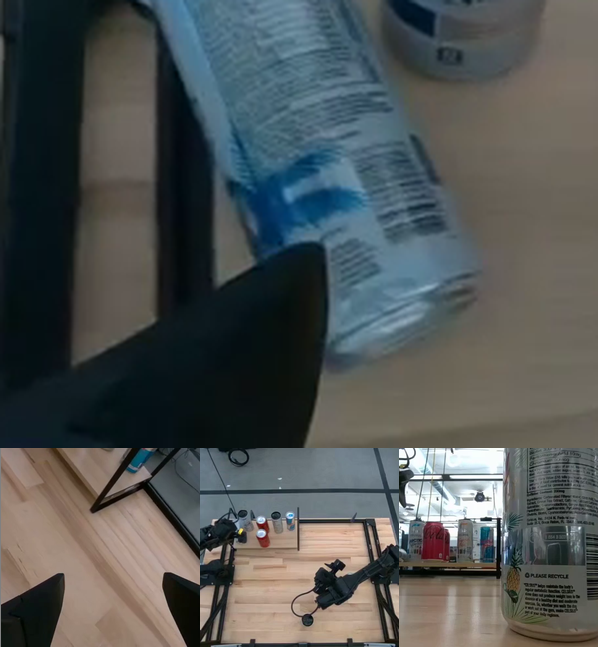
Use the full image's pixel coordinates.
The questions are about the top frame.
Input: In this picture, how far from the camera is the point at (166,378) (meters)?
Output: I'd estimate 0.072 m.
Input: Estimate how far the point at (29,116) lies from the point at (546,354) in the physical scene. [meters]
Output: Just about 0.201 m.
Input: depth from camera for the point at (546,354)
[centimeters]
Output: Approximately 26.3 cm.
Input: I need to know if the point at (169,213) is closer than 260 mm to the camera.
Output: no
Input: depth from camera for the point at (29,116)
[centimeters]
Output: I'd say 33.3 cm.
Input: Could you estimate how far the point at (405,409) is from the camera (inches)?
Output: The camera is 10.4 in from the point at (405,409).
